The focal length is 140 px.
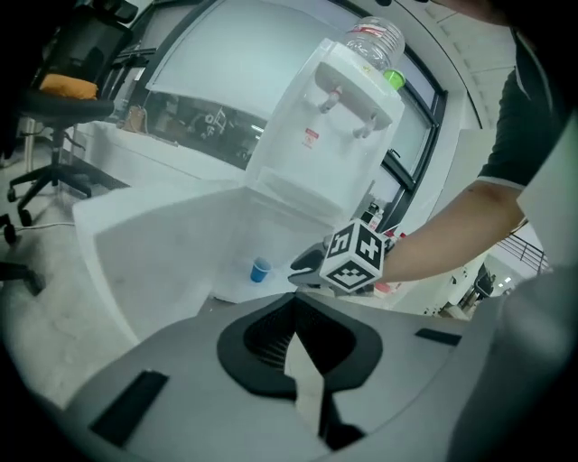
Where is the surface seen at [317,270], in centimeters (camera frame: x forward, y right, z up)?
(25.1, 5.2, -8.1)

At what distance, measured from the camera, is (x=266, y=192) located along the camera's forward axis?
0.286 meters

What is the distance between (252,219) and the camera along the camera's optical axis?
35.2 cm

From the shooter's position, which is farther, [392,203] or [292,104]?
[392,203]

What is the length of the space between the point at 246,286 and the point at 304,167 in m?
0.434

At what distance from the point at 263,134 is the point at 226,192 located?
0.467 feet

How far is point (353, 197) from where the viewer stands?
350 mm

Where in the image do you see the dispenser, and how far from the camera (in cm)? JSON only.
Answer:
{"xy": [316, 126], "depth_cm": 27.4}

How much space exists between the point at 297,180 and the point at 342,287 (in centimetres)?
24.7

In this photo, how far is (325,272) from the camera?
19.1 centimetres

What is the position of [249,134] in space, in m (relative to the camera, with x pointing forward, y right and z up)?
(0.820, -0.280, 0.647)

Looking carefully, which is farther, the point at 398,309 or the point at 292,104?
the point at 398,309

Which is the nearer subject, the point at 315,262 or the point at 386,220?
the point at 315,262

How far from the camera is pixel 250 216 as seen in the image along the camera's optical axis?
34.6 cm

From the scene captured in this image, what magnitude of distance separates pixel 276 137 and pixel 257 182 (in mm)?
109

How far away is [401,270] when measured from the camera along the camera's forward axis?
0.597 feet

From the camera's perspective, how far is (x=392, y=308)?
75.4 cm

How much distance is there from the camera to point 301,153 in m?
0.294
